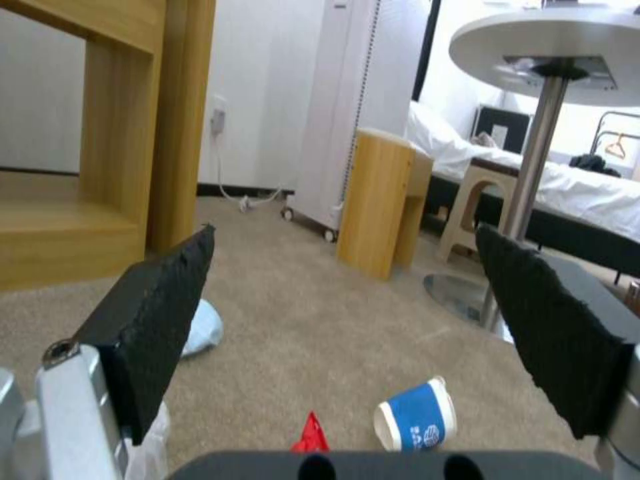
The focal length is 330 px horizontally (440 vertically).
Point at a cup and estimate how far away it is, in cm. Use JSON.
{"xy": [417, 417], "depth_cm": 52.8}
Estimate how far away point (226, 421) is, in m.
0.494
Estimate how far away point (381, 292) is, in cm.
116.6
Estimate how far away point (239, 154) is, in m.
1.757
